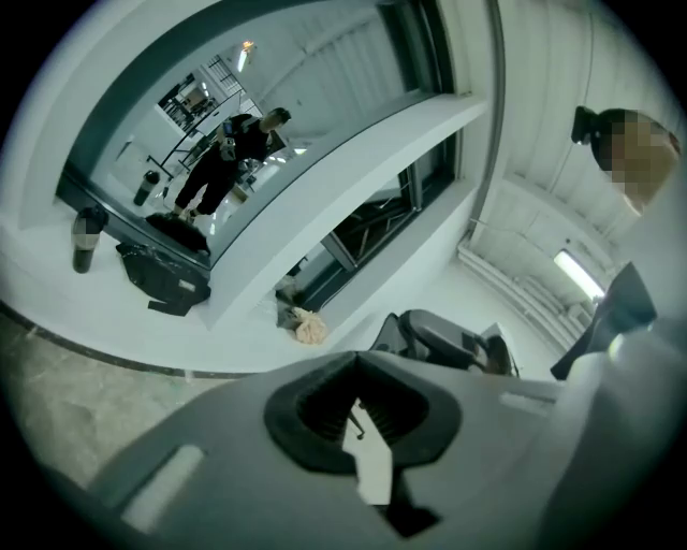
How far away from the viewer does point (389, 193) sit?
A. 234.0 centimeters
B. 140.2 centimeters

B. 140.2 centimeters

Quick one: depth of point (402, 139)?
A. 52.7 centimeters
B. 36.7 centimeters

A. 52.7 centimeters

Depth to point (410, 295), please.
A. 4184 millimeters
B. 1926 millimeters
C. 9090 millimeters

B. 1926 millimeters

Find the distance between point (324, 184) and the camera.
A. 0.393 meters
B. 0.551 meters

B. 0.551 meters

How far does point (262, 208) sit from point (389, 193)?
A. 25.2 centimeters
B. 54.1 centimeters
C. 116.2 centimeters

C. 116.2 centimeters

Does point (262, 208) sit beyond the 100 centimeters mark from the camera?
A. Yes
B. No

B. No

